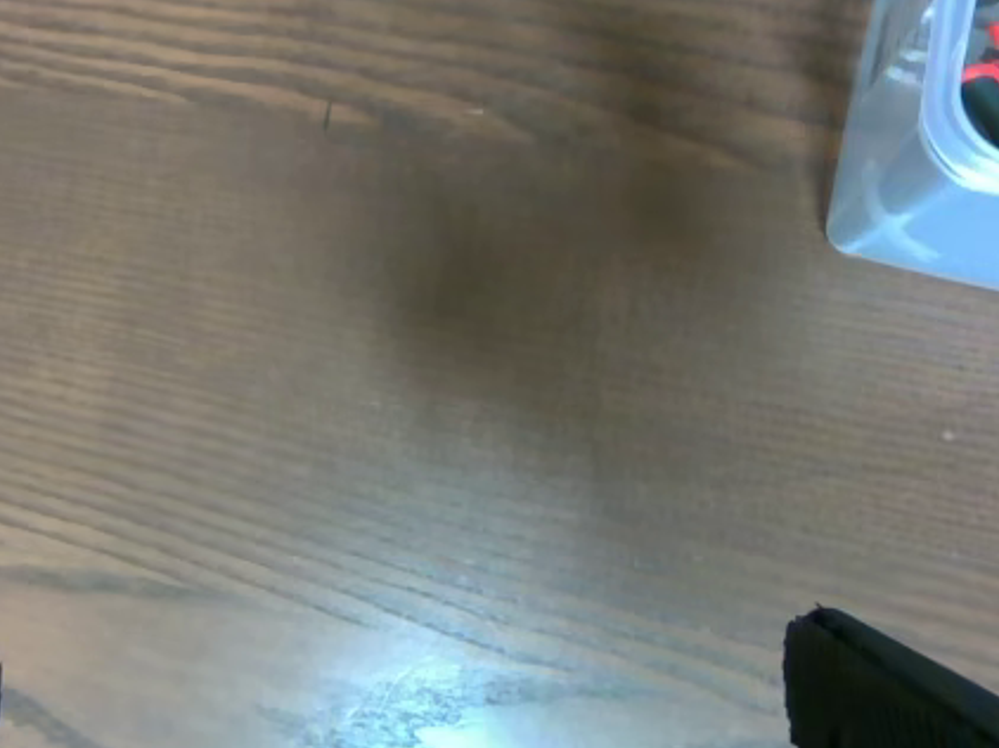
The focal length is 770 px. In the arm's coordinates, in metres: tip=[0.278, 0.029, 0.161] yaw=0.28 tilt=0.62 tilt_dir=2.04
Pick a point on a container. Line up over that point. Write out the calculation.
Container: at (952, 209)
Going straight down, the gripper lands at: (474, 551)
Offset right in the image ~ 0.117 m
Offset up in the image ~ 0.088 m
Image right, in the arm's axes = (cos(yaw), sin(yaw)) = (cos(0.28), sin(0.28)) = (0.961, 0.276)
Image up, in the arm's axes = (-sin(yaw), cos(yaw)) = (-0.276, 0.961)
Move = offset right * image right + offset up * image up = 0.117 * (0.961, 0.276) + 0.088 * (-0.276, 0.961) = (0.088, 0.117) m
Goal = tip + move = (0.278, 0.029) + (0.088, 0.117) = (0.366, 0.146) m
Length of the move = sqrt(0.088**2 + 0.117**2) = 0.146 m
Lined up already (within 0.02 m)? 0.146 >= 0.02, so no
